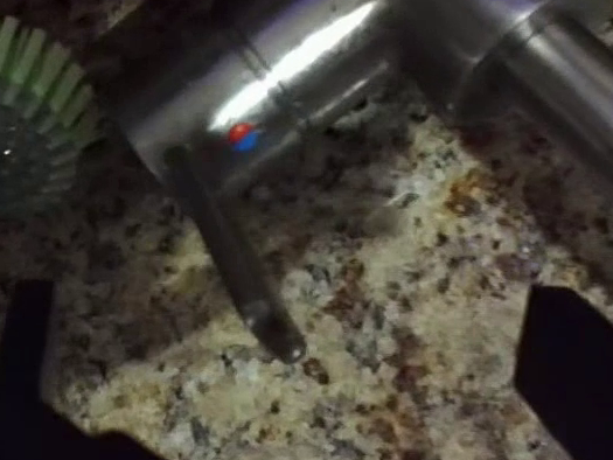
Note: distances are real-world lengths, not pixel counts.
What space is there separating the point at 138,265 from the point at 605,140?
0.147 metres

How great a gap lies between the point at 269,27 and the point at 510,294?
0.106 metres

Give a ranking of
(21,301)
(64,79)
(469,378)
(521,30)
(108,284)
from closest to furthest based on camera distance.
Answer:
(21,301)
(521,30)
(64,79)
(469,378)
(108,284)

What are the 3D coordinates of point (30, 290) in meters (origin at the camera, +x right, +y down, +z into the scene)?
(-0.048, 0.011, 0.145)

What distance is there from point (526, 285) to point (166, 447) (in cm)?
11.8

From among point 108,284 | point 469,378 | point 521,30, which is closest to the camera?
point 521,30

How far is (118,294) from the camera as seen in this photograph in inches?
11.17

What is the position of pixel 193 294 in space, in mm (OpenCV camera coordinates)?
(-37, 21, 279)

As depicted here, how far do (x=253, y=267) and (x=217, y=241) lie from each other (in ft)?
0.039

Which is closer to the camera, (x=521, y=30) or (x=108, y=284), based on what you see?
(x=521, y=30)

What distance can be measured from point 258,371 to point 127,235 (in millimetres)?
65

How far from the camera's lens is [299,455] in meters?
0.262

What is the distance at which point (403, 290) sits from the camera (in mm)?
269

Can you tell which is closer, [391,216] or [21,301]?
[21,301]

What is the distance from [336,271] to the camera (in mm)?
274

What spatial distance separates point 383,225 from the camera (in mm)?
275

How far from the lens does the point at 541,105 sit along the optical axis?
0.712 feet

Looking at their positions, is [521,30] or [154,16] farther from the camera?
[154,16]

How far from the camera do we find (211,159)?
0.736 ft

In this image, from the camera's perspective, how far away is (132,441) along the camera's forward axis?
96 mm

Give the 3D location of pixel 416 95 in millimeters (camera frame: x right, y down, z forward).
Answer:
(34, -43, 284)

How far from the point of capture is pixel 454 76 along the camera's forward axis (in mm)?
220

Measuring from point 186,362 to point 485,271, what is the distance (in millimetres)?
95
